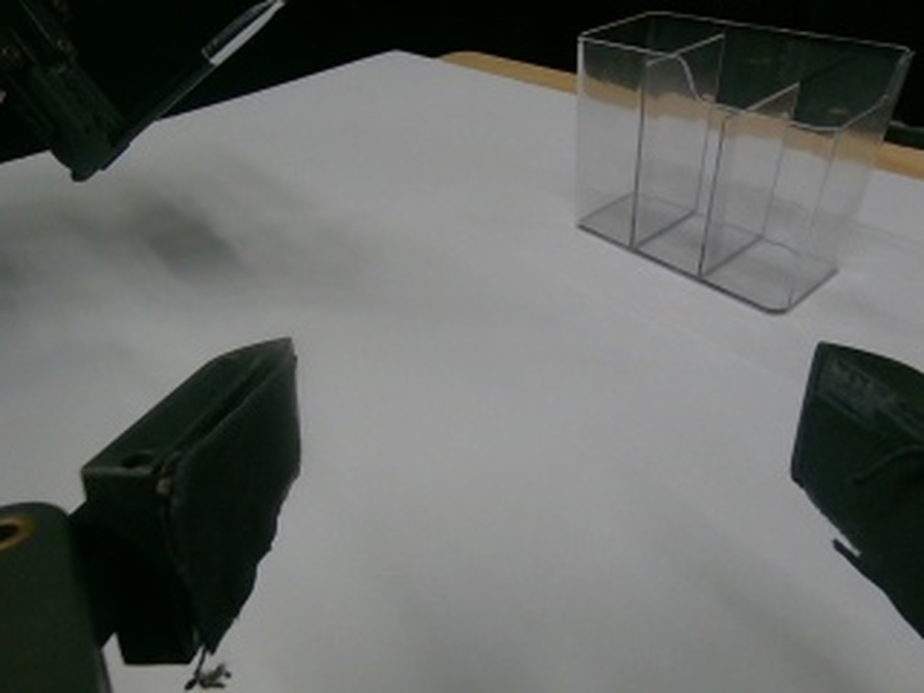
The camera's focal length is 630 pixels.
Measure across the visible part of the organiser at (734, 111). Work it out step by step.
True span ≈ 13.1 cm
Edge pixels: (579, 141), (864, 182)
Span in the image = √((864 − 579)² + (182 − 141)²) = 288 px
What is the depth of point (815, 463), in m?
0.088
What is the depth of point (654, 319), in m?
0.288
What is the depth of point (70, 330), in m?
0.312
